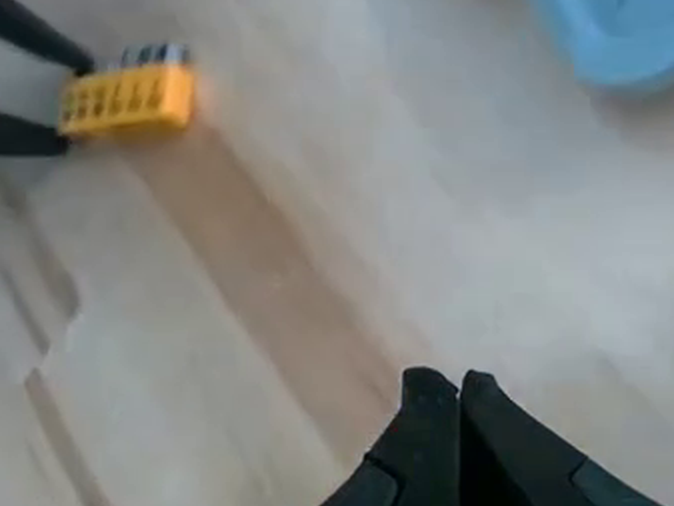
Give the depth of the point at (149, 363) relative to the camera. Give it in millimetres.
205 millimetres
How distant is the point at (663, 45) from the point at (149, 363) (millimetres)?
164 millimetres
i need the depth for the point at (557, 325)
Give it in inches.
5.6 inches
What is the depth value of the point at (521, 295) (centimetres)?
14.7 centimetres
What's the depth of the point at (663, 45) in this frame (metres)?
0.115 metres
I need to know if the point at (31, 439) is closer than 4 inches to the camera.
no
